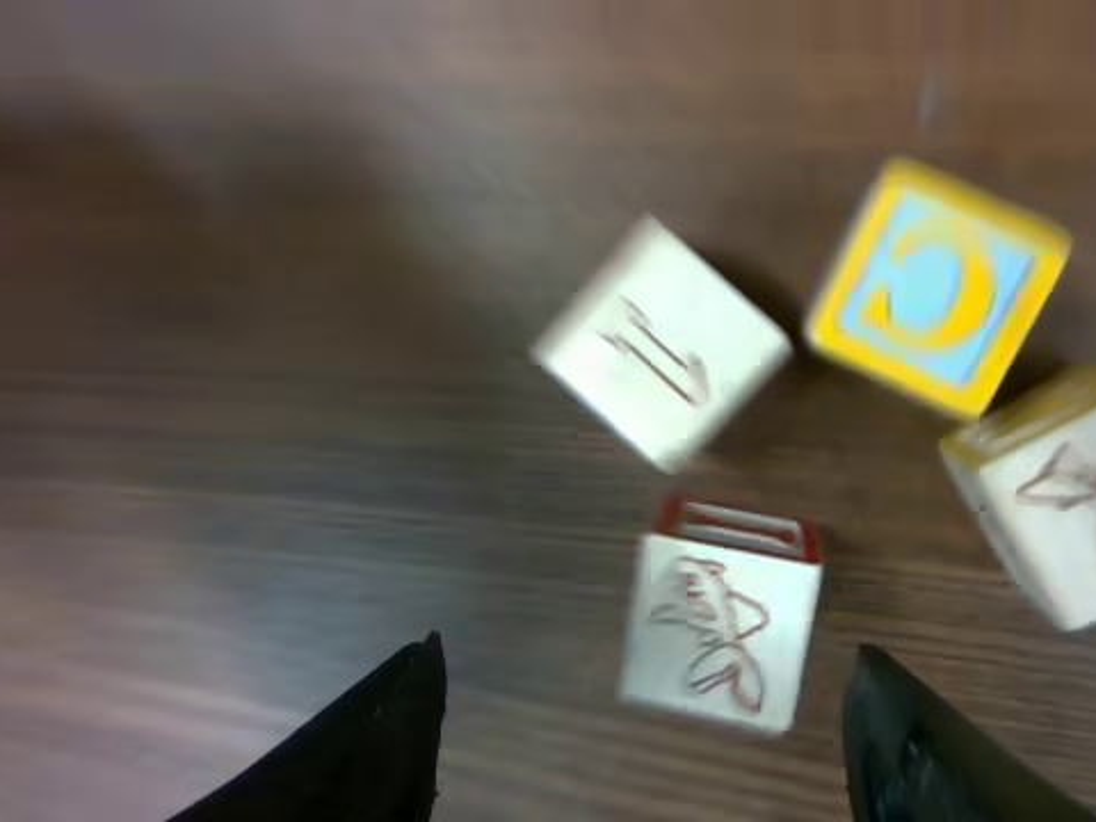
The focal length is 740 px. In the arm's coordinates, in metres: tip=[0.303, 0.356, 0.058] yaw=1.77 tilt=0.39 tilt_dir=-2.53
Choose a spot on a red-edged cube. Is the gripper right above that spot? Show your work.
Red-edged cube: pixel (718, 617)
Spot straight below the gripper: (672, 603)
Gap right in the picture ≈ 0.008 m
Gap up in the picture ≈ -0.002 m
Picture right, in the arm's axes = (cos(yaw), sin(yaw)) = (cos(1.77), sin(1.77)) = (-0.198, 0.980)
Picture up, in the arm's axes = (-sin(yaw), cos(yaw)) = (-0.980, -0.198)
Move = gap right · picture right + gap up · picture up = 0.008 · (-0.198, 0.980) + (-0.002) · (-0.980, -0.198) = (0.000, 0.008) m
New position = tip + move = (0.303, 0.356) + (0.000, 0.008) = (0.303, 0.364) m
Distance to move = √(0.000² + 0.008²) = 0.008 m
Lined up (within 0.02 m)? 0.008 < 0.02, so yes
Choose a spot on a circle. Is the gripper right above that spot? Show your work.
Circle: pixel (937, 286)
Spot straight below the gripper: (672, 603)
Gap right in the picture ≈ 0.040 m
Gap up in the picture ≈ 0.052 m
Picture right, in the arm's axes = (cos(yaw), sin(yaw)) = (cos(1.77), sin(1.77)) = (-0.198, 0.980)
Picture up, in the arm's axes = (-sin(yaw), cos(yaw)) = (-0.980, -0.198)
Move = gap right · picture right + gap up · picture up = 0.040 · (-0.198, 0.980) + 0.052 · (-0.980, -0.198) = (-0.059, 0.029) m
New position = tip + move = (0.303, 0.356) + (-0.059, 0.029) = (0.244, 0.385) m
Distance to move = √((-0.059)² + 0.029²) = 0.066 m
Lined up (within 0.02 m)? 0.066 ≥ 0.02, so no
